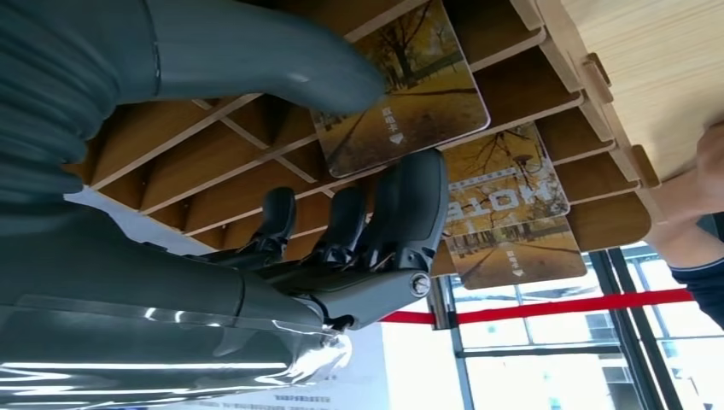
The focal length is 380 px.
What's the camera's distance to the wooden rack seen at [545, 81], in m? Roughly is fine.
In this image, the depth of the wooden rack seen at [545, 81] is roughly 0.12 meters.
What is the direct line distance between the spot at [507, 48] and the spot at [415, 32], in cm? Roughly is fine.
The spot at [507, 48] and the spot at [415, 32] are 3 centimeters apart.
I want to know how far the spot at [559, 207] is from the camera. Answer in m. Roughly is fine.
The spot at [559, 207] lies at roughly 0.13 meters from the camera.
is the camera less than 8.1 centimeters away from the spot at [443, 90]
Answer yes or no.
No.
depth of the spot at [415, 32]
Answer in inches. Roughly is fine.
Relative to the camera, the spot at [415, 32] sits at a depth of 5 inches.
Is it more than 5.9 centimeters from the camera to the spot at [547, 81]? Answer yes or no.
Yes.
